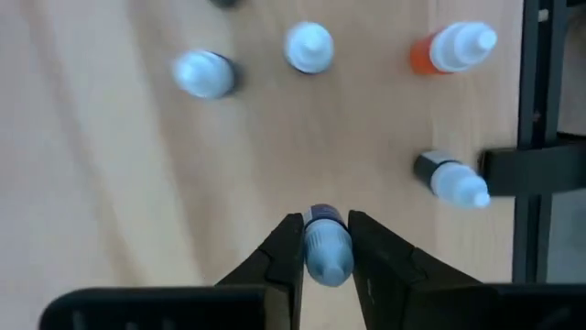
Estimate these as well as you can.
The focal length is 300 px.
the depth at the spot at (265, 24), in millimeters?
approx. 135 millimeters
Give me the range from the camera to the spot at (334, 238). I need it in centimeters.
approx. 8.9 centimeters
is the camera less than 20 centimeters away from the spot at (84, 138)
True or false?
true
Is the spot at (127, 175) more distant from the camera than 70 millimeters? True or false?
true
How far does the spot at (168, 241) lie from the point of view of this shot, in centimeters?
approx. 16.6 centimeters
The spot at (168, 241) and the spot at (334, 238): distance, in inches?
approx. 4.5 inches
